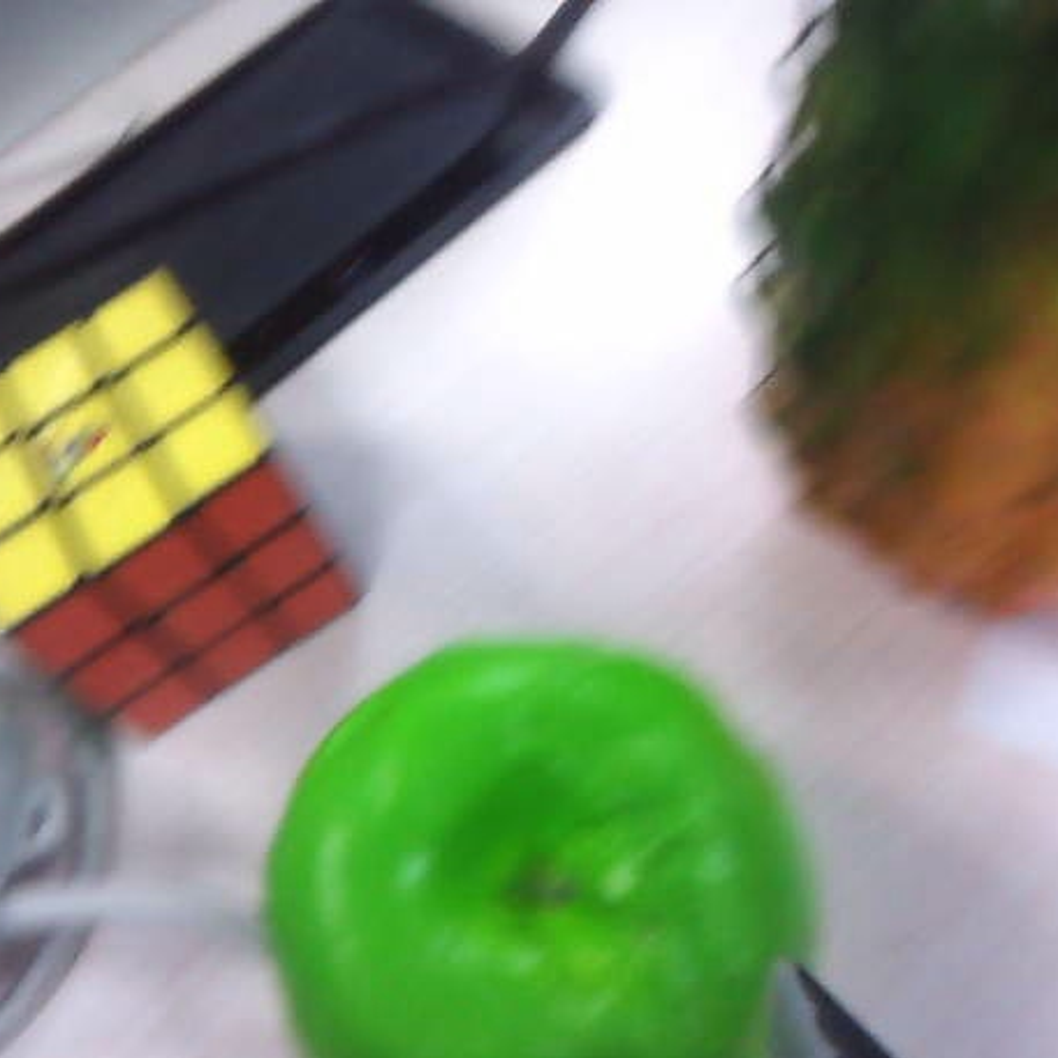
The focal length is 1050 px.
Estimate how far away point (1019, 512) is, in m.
0.16
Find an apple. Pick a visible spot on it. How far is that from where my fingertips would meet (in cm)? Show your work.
Where the fingertips would meet: pixel (361, 979), depth: about 9.5 cm
Apple: pixel (540, 890), depth: about 13.2 cm
Ahead = object depth - fingertip depth = 13.2 - 9.5 = 3.7 cm
Right of the fingertips: about 1.9 cm
Down from the fingertips: about 0.4 cm
Distance = sqrt(ahead^2 + right^2 + down^2) = sqrt(3.7^2 + 1.9^2 + 0.4^2) = 4.2 cm
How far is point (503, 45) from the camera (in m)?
0.30
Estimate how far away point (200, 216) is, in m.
0.29
